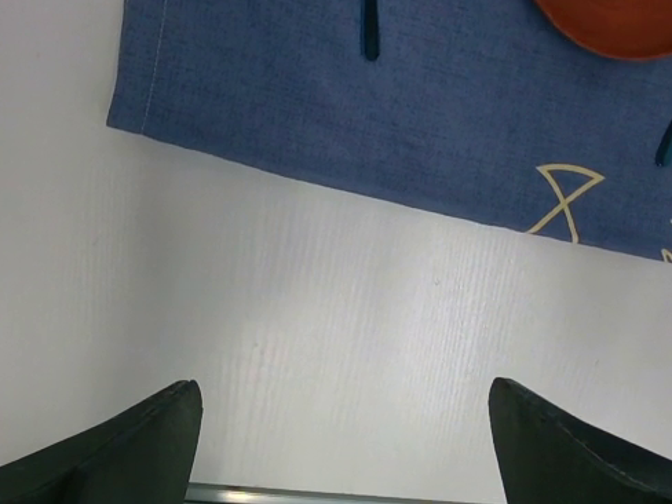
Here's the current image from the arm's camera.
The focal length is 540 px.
| the orange plate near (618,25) horizontal side vs hand | right |
| the orange plate offset from the gripper tips along pointing direction | 0.288 m |
